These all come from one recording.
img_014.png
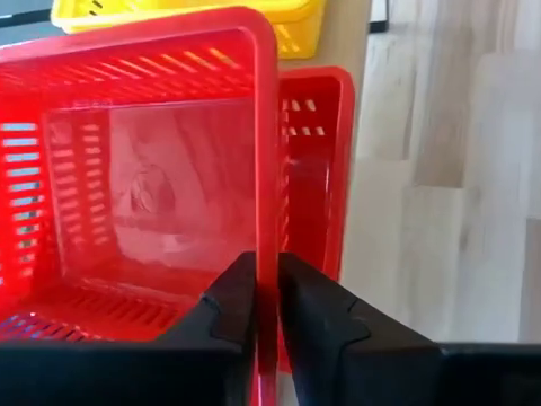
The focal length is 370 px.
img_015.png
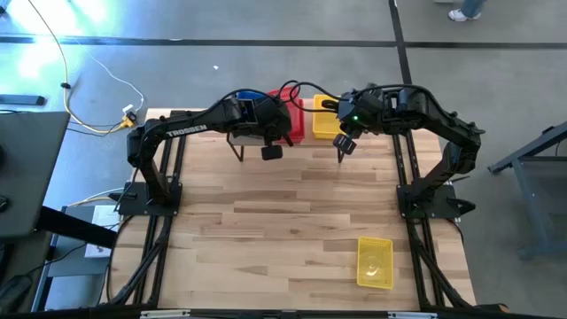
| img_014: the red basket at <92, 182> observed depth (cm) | 20 |
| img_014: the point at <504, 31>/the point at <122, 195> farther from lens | point at <504, 31> |
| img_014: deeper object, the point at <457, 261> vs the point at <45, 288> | point at <457, 261> |
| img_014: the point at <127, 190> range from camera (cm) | 20 |
